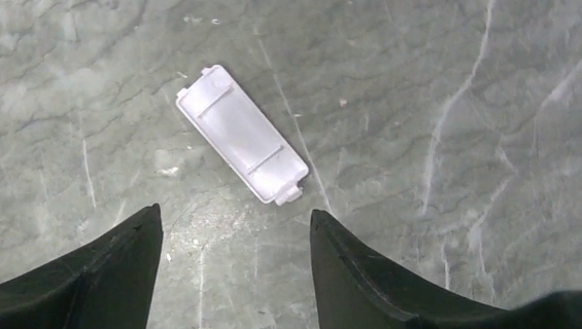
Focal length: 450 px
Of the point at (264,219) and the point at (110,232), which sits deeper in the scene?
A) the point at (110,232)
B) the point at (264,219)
B) the point at (264,219)
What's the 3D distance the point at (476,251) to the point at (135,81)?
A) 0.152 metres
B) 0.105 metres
A) 0.152 metres
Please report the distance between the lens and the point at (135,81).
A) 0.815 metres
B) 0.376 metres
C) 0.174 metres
C) 0.174 metres
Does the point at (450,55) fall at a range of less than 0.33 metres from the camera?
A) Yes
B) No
A) Yes
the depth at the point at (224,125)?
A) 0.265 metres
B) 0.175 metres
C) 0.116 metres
B) 0.175 metres
